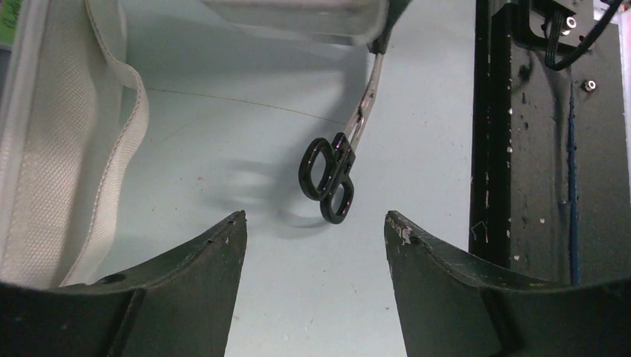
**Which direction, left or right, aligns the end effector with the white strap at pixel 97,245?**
I'd say left.

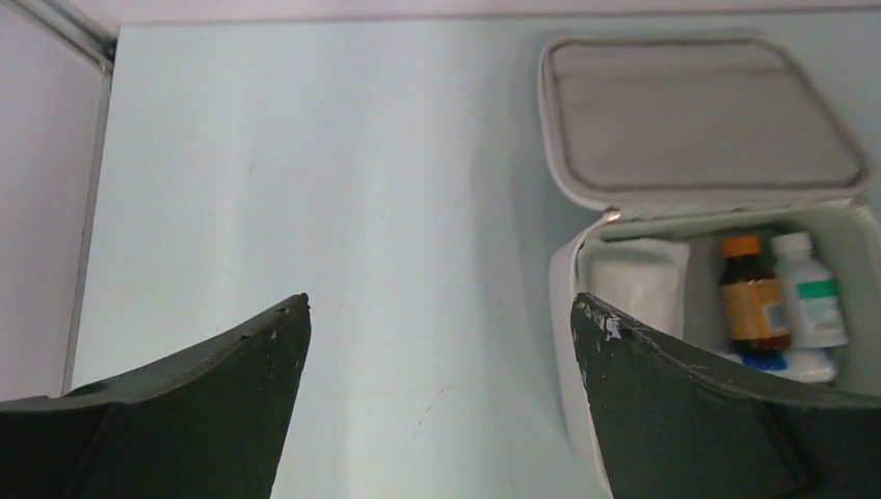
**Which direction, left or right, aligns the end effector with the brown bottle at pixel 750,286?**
I'd say right.

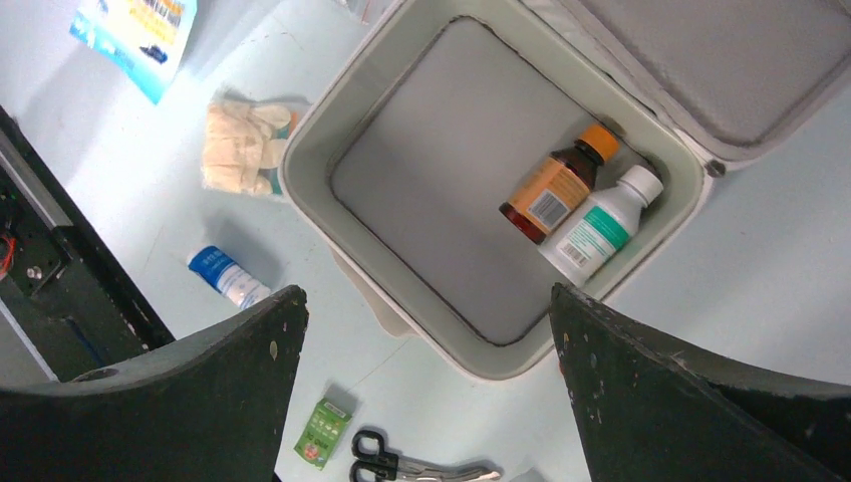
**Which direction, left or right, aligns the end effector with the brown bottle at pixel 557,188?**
I'd say right.

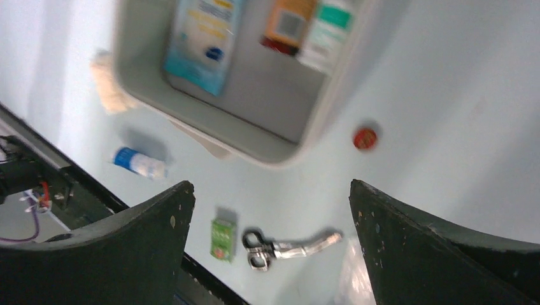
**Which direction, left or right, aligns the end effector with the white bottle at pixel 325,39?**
I'd say right.

